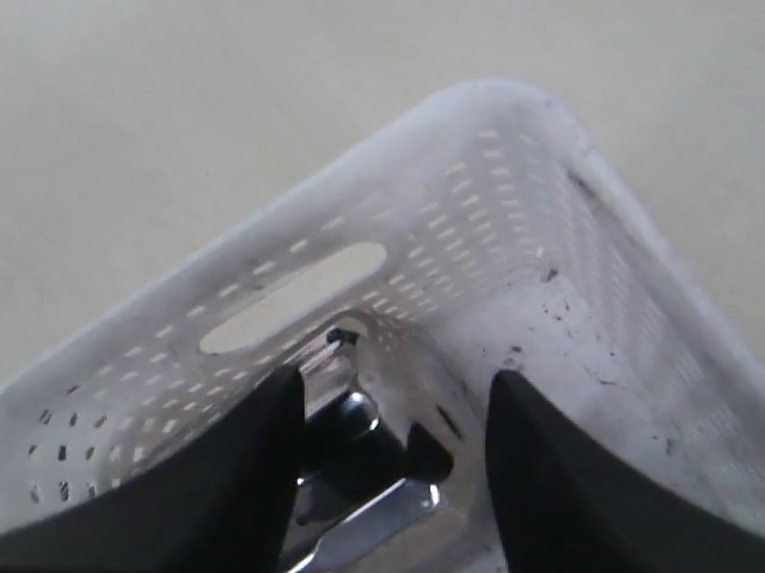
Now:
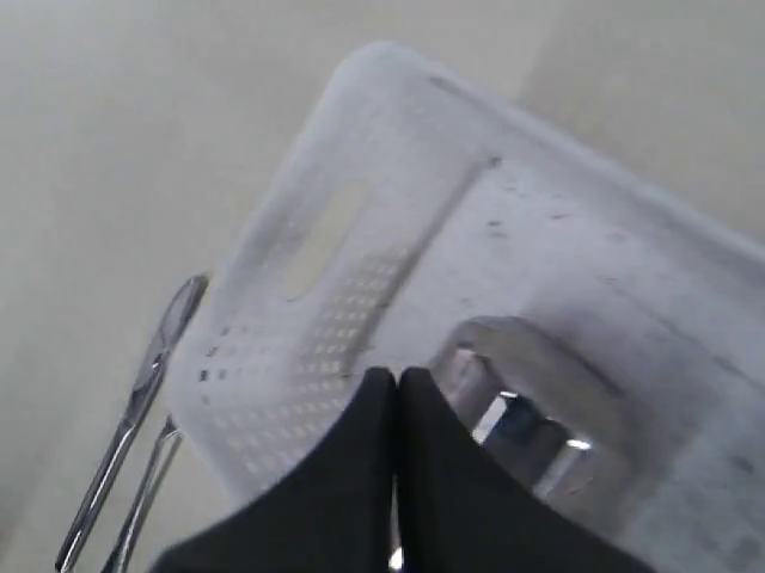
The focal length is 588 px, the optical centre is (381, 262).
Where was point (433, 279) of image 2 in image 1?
hidden
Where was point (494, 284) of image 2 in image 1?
hidden
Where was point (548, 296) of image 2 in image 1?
hidden
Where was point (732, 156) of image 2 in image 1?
out of view
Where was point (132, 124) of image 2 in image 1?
[57, 117]
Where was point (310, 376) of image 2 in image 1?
hidden
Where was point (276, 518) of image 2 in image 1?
on the gripper
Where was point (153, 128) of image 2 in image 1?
[84, 128]
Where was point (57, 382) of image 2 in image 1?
out of view
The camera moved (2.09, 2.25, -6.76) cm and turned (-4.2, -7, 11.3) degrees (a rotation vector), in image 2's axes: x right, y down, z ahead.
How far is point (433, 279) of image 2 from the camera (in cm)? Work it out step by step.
Match in image 1: hidden, so can't triangulate
Estimated depth ≈ 25.1 cm
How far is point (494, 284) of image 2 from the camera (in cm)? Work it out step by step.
Match in image 1: hidden, so can't triangulate
Estimated depth ≈ 23.6 cm
